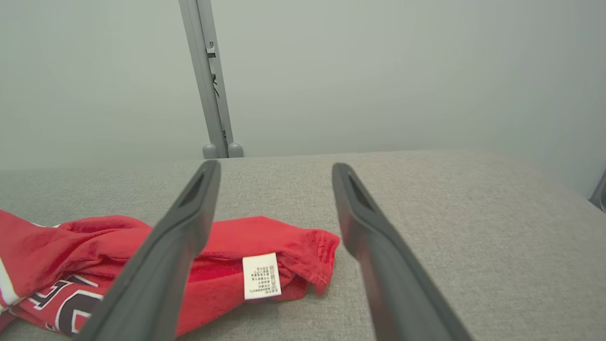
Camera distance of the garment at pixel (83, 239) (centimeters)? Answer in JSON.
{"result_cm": 22.1}
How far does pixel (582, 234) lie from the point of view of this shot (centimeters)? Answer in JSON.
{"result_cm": 30.2}
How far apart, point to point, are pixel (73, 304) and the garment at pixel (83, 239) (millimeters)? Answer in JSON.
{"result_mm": 55}
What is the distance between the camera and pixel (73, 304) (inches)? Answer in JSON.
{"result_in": 7.3}
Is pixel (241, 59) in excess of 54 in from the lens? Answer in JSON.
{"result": false}
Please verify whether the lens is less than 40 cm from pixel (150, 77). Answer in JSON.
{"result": false}
